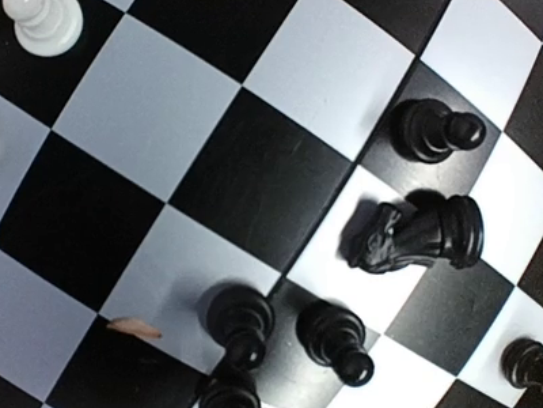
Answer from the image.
Please tell me the depth of the board located at <204, 146> as seen from the camera. Use inches.
4 inches
